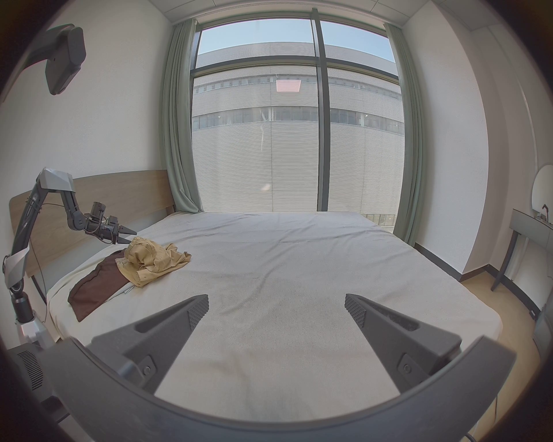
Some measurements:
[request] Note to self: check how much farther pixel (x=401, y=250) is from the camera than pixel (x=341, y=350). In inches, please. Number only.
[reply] 15.7
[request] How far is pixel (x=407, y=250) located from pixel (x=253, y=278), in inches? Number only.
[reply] 32.5
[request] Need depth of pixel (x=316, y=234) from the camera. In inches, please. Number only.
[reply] 35.5
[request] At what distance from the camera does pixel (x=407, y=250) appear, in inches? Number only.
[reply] 25.5
